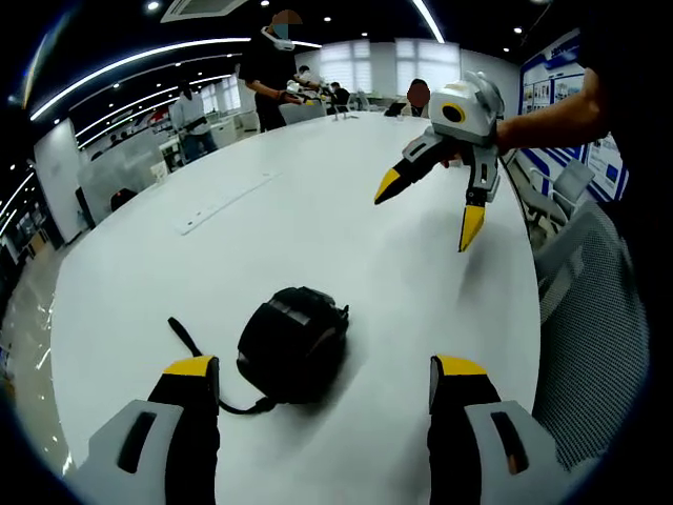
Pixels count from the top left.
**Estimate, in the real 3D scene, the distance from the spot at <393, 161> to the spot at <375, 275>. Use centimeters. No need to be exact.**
45

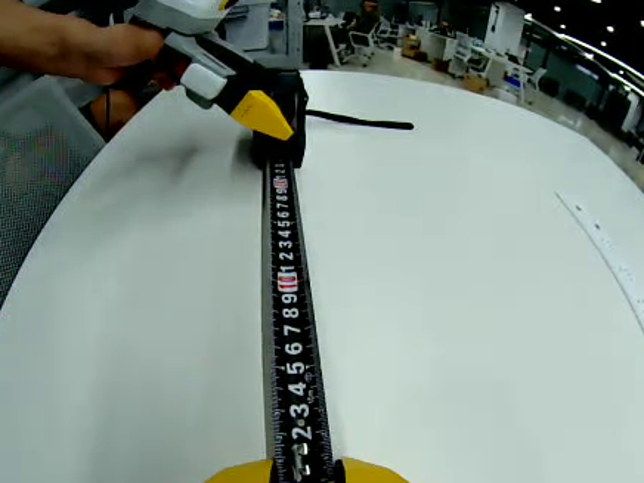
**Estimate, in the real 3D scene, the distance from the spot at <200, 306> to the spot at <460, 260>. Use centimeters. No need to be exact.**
17

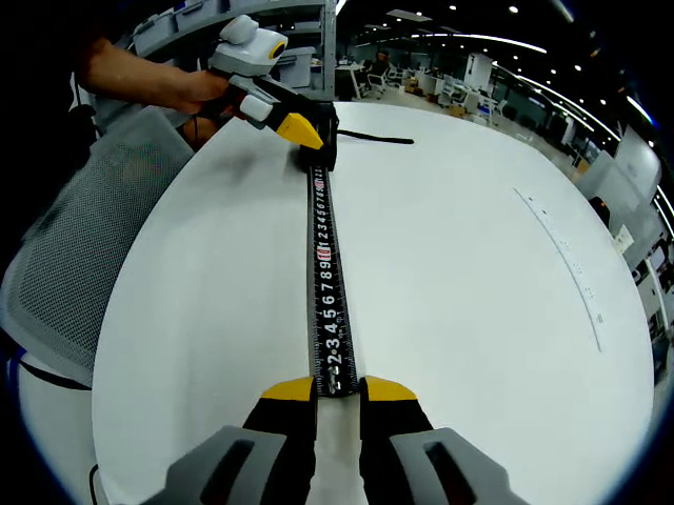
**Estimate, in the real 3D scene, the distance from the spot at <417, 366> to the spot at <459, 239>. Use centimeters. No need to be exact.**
14

